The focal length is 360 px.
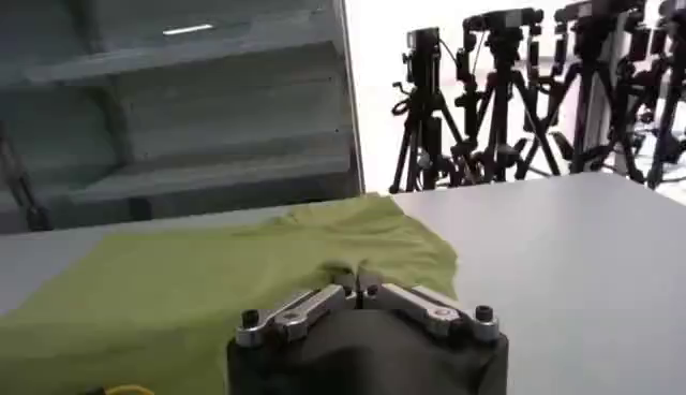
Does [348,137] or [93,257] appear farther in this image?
[348,137]

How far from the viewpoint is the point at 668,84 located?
3.725ft

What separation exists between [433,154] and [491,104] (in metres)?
0.323

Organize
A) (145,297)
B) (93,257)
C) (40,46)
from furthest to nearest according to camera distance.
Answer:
1. (40,46)
2. (93,257)
3. (145,297)

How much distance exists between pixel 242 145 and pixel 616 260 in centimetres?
128.7

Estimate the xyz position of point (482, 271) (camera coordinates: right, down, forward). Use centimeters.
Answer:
(14.0, 6.9, 36.5)

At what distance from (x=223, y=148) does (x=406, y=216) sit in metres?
1.091

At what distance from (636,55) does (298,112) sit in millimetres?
1062

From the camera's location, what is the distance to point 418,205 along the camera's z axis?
0.538 m

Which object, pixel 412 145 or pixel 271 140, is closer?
pixel 412 145

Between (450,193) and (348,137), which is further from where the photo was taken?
(348,137)

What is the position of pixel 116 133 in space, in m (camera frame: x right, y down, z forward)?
(-0.905, -0.277, 1.379)

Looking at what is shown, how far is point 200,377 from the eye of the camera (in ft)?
0.921

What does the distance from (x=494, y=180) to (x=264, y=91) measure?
0.894 metres

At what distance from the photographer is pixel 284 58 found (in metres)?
1.298

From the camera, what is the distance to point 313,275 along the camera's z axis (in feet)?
1.274

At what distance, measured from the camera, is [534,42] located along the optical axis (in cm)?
116.7

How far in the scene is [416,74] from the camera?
1.107m

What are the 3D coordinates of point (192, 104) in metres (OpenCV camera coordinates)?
(-0.599, -0.384, 1.366)

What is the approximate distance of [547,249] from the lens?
0.386m

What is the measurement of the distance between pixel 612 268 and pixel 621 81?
93.3 cm

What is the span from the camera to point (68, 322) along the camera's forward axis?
14.60 inches

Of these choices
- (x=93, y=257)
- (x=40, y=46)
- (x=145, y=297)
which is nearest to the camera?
(x=145, y=297)
